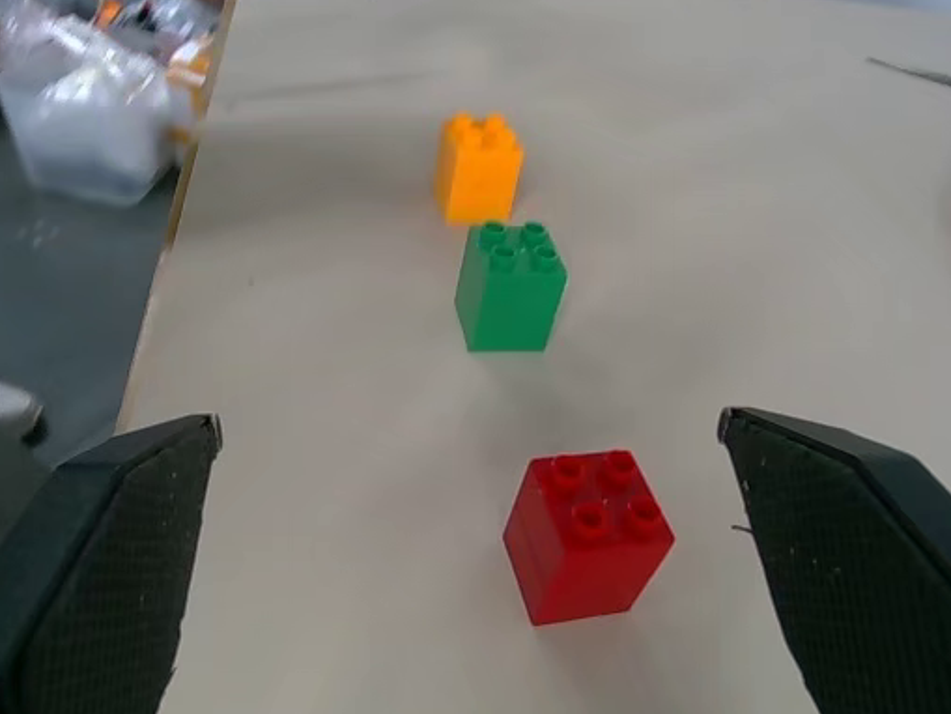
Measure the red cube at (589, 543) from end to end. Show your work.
Actual span ~ 4.7 cm
Edge pixels: (575, 455), (601, 616)
Apparent span = sqrt((601 - 575)**2 + (616 - 455)**2) = 163 px
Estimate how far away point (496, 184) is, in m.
0.332
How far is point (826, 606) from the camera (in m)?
0.078
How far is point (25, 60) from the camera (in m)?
1.380
